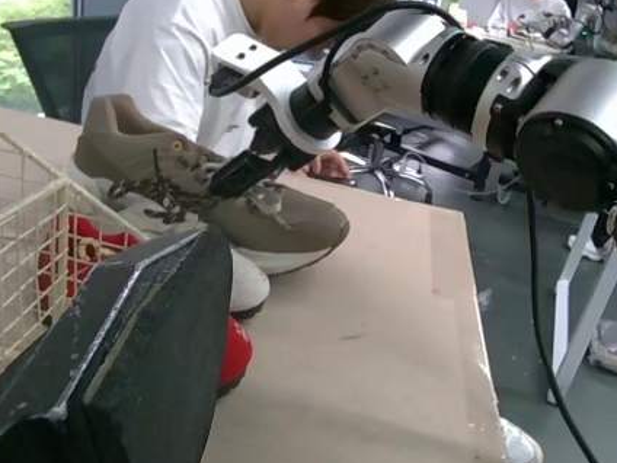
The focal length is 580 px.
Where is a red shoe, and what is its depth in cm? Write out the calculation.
Pixel: (239, 361)
Edges: (232, 390), (242, 328)
Span in the image = √((242 - 232)² + (390 - 328)²) = 63 px
Real span ≈ 3.7 cm
Depth = focal length × real span / span in the image = 580 × 3.7 / 63 = 34.1 cm
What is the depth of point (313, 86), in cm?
40.4
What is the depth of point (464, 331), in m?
0.460
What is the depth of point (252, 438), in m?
0.320
